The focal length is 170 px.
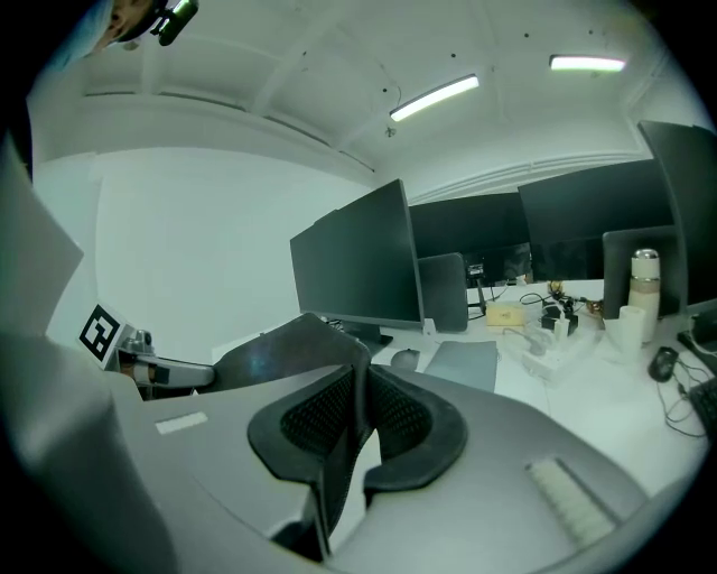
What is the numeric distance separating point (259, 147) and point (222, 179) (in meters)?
0.73

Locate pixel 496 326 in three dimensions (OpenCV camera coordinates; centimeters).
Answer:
(43.4, 13.9, 44.3)

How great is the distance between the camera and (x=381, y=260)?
37.6 cm

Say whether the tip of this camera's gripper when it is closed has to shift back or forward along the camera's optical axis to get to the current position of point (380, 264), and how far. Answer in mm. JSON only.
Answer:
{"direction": "forward", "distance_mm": 273}

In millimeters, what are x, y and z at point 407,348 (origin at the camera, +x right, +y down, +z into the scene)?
(140, 195, 477)

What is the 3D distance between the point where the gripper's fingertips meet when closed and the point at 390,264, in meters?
0.28

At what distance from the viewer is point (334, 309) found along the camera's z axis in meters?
0.53

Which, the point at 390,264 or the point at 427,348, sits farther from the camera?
the point at 427,348

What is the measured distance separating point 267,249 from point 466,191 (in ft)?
9.90

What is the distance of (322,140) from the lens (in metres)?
2.42

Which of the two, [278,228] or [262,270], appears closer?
[262,270]

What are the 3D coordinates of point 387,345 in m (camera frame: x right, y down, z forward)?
(0.084, 0.199, 0.514)

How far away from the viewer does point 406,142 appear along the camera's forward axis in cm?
275.5

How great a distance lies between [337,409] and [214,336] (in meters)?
1.65

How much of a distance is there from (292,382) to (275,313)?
1.71 m

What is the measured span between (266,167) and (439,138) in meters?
3.00

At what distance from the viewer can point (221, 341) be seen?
1.16 meters

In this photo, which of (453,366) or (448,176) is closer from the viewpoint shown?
(453,366)

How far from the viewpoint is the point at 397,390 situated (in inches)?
3.01

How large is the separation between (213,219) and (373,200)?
64.98 inches

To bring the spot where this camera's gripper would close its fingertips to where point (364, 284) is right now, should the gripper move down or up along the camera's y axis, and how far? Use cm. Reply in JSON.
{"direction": "up", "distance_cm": 5.1}

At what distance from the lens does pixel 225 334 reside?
3.920ft

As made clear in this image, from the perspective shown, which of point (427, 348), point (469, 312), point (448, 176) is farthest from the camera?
point (448, 176)

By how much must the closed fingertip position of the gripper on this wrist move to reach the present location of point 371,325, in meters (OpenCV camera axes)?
(0.041, 0.082, 0.419)

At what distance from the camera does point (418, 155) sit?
2.74 m

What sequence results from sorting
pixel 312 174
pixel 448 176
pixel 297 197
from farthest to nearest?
pixel 448 176, pixel 312 174, pixel 297 197

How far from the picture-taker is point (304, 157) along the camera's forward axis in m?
2.07
